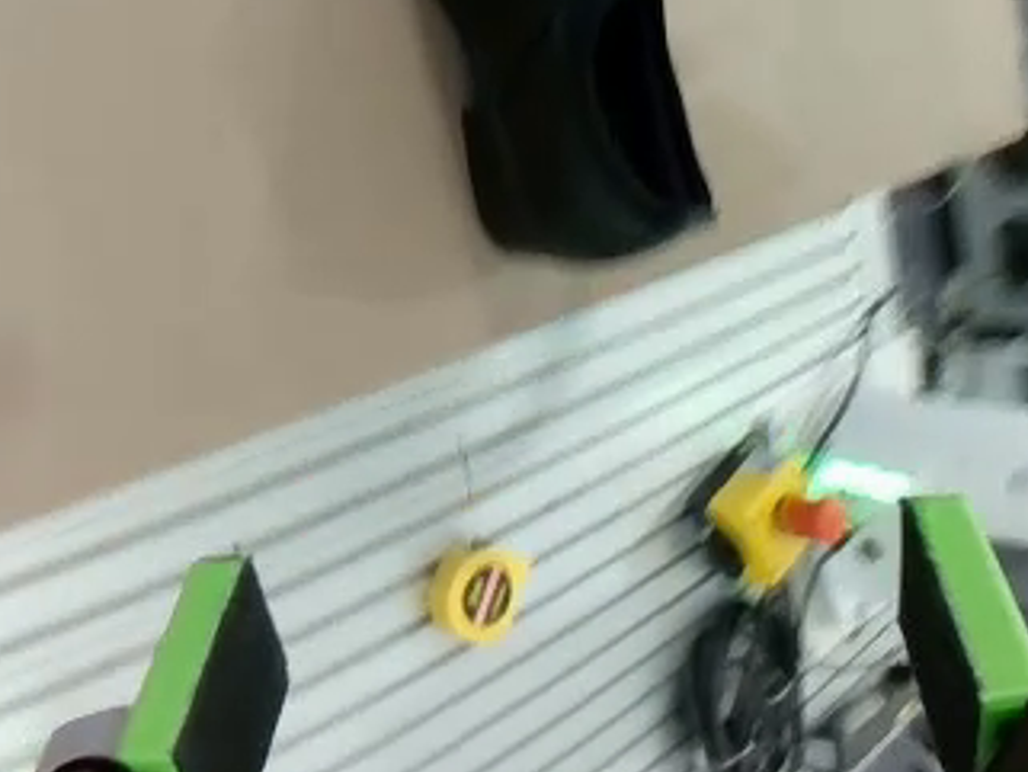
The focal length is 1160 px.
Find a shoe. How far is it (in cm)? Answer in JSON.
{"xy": [581, 155], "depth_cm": 46.0}
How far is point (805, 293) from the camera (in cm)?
96.8
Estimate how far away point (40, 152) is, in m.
0.376
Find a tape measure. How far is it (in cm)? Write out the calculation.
Position in the image: (481, 581)
Opposite edges: (459, 640), (491, 545)
Apparent span = sqrt((491 - 459)^2 + (640 - 545)^2) = 100 px
Actual span ≈ 6.0 cm
Depth = focal length * actual span / apparent span = 1160 * 6.0 / 100 = 69.6 cm
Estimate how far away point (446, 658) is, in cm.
68.6
